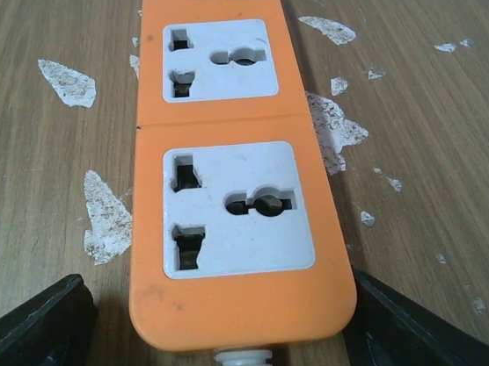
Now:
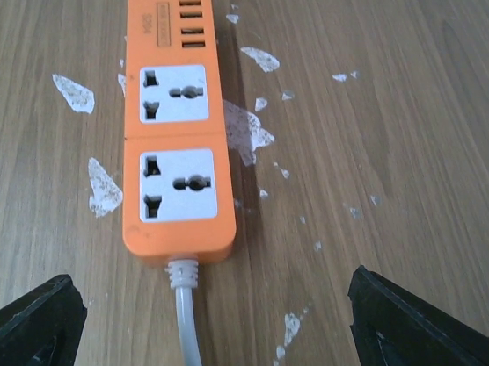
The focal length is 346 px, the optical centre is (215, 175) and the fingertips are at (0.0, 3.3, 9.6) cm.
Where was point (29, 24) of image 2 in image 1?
[12, 1]
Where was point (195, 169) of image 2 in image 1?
[264, 176]
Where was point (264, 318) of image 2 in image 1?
out of view
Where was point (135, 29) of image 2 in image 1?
out of view
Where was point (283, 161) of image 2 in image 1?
[388, 165]
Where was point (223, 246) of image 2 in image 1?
[336, 328]
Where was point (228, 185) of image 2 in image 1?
[328, 205]
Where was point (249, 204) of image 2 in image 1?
[347, 235]
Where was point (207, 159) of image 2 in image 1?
[283, 158]
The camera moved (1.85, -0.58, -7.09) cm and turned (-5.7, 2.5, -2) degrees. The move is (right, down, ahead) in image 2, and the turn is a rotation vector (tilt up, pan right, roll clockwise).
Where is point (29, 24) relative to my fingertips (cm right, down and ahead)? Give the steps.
In image 1: (12, 1)
Lens distortion: small
Without the rotation = (12, 1) rotated by (5.7, -2.5, 2) degrees = (-15, -58)
Disparity in y = -58 − 24 = -82 px
Pixels from centre = -58 − 175 = -233 px
Depth = (focal length × move down − pixels from centre × move ahead) ÷ disparity = (346 × (-0.58) − (-233) × (-7.09)) ÷ (-82) = (-200.68 − 1651.97) ÷ (-82) = -1852.65 ÷ (-82) = 22.6 cm
Right of the camera ≈ -12.3 cm
Down from the camera ≈ -10.0 cm
Offset = (right, down, depth) − fingertips = (-12.3, -10.0, 22.6) − (0.0, 3.3, 9.6) = (-12.3, -13.3, 13.0) cm
Is that point where the fingertips would close? no
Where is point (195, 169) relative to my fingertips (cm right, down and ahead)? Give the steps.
In image 1: (264, 176)
Lens distortion: small
Without the rotation = (264, 176) rotated by (5.7, -2.5, 2) degrees = (249, 143)
Disparity in x = 249 − 195 = 54 px
Pixels from centre = 249 − 215 = 34 px
Depth = (focal length × move right − pixels from centre × move ahead) ÷ disparity = (346 × 1.85 − 34 × (-7.09)) ÷ 54 = (640.1 − (-241.06)) ÷ 54 = 881.16 ÷ 54 = 16.3 cm
Right of the camera = (x − centre x) × depth ÷ focal length = (195 − 215) × 16.3 ÷ 346 = -0.9 cm
Down from the camera = (y − centre y) × depth ÷ focal length = (169 − 175) × 16.3 ÷ 346 = -0.3 cm
Offset = (right, down, depth) − fingertips = (-0.9, -0.3, 16.3) − (0.0, 3.3, 9.6) = (-0.9, -3.6, 6.7) cm
Is that point where the fingertips would close? no
